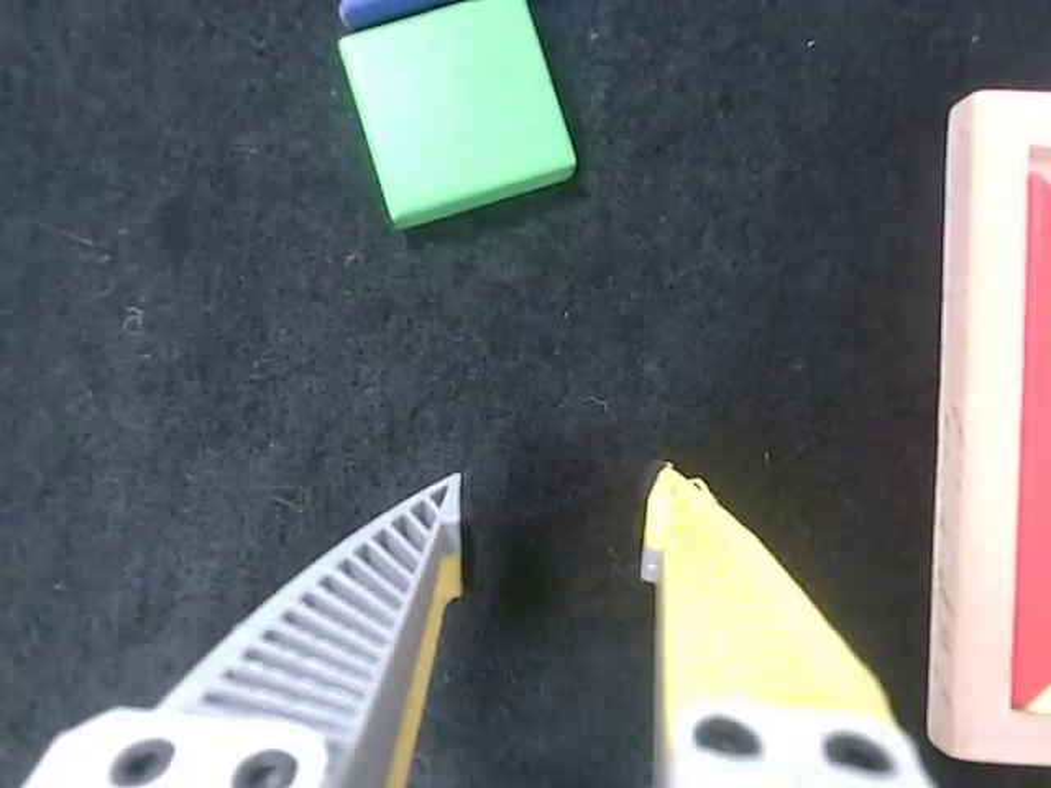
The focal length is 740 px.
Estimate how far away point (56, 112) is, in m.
0.164
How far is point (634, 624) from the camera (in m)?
0.151
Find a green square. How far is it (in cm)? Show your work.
Position in the image: (454, 109)
Opposite edges: (365, 136), (548, 80)
Size in pixels = sqrt((548 - 365)^2 + (136 - 80)^2) = 191 px
Physical size: about 3.8 cm
Distance = focal length * physical size / size in pixels = 740 * 3.8 / 191 = 14.7 cm
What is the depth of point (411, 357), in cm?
15.7
